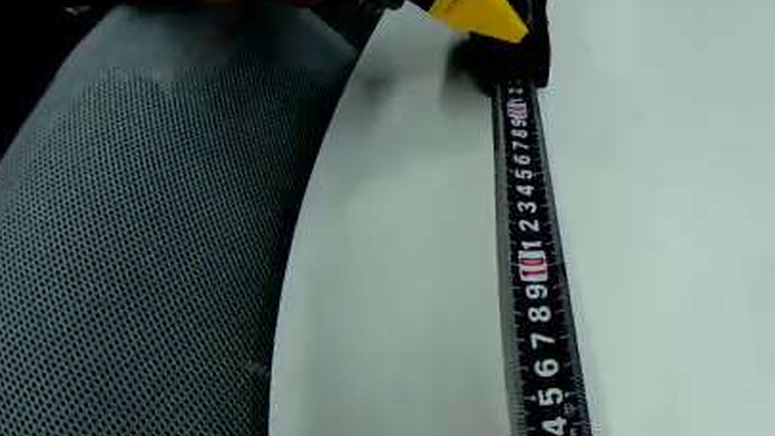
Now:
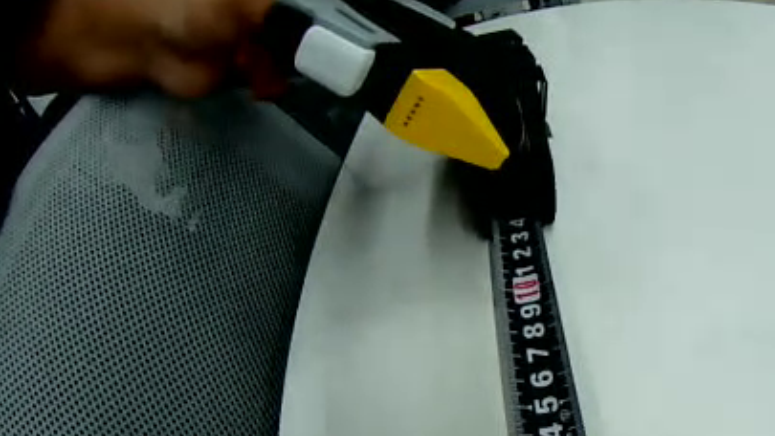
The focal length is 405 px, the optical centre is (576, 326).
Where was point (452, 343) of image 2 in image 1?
[452, 178]
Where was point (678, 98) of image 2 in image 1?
[670, 16]
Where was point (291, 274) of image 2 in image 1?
[308, 146]
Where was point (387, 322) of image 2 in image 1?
[396, 167]
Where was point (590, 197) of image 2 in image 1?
[581, 79]
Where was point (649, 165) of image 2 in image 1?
[636, 60]
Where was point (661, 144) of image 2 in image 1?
[648, 46]
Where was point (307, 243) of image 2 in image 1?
[324, 122]
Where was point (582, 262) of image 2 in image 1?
[569, 123]
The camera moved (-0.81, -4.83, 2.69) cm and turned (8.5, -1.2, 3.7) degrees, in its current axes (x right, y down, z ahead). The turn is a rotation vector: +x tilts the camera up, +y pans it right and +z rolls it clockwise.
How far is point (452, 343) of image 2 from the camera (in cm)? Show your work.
Match in image 1: (452, 178)
Lens distortion: too large to triangulate
Depth: about 16.7 cm
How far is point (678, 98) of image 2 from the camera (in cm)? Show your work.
Match in image 1: (670, 16)
Lens distortion: too large to triangulate
Depth: about 25.2 cm
